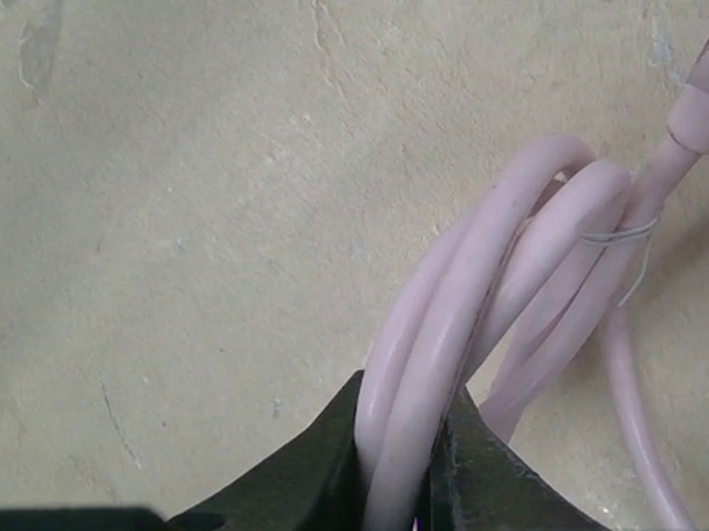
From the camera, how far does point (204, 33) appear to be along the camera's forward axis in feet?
0.705

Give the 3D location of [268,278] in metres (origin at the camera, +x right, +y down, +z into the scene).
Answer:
(-0.025, 0.004, 0.220)

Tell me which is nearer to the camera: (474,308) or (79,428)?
(474,308)

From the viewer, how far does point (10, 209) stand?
0.811 feet

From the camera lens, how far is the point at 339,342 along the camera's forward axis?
21.5cm

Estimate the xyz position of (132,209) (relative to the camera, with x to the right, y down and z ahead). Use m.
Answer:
(-0.069, -0.018, 0.232)

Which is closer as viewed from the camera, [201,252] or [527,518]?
[527,518]

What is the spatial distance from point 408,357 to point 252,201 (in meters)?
0.125

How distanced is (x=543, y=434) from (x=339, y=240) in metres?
0.082

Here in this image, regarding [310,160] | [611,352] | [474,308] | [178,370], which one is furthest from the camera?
[178,370]

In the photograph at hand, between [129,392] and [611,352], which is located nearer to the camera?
[611,352]

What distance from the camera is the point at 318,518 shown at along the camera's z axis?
7.7 cm

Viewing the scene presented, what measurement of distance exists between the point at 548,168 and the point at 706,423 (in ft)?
0.375

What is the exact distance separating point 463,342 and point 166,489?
17.4 centimetres

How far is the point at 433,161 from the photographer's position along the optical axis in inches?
7.77

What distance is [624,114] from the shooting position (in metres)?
0.178

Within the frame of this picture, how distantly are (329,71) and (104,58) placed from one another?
0.242ft

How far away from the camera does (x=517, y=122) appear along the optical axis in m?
0.188

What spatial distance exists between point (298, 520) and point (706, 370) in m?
0.145

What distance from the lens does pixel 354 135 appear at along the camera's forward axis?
0.669ft

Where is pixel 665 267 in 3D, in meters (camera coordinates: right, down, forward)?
(0.083, 0.000, 0.180)

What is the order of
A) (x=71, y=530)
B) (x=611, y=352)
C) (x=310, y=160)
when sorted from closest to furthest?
(x=71, y=530)
(x=611, y=352)
(x=310, y=160)

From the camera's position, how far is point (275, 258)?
0.715 ft
